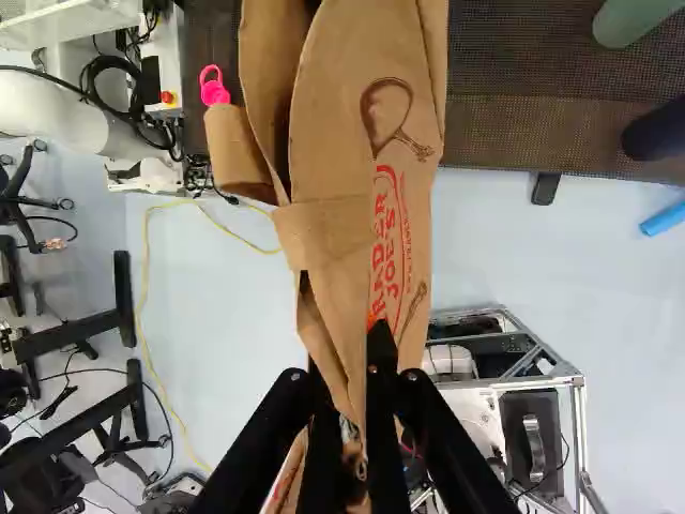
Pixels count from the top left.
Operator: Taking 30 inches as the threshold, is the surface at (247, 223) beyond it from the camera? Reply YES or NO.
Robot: YES.
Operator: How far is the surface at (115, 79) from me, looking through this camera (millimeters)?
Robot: Looks like 735 millimeters.
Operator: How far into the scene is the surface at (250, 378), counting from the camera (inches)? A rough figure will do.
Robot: 58 inches or so.
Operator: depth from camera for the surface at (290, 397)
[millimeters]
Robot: Roughly 114 millimeters from the viewpoint.
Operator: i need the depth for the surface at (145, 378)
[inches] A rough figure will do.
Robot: About 64 inches from the camera.
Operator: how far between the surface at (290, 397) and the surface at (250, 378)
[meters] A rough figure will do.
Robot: They're about 1.58 meters apart.
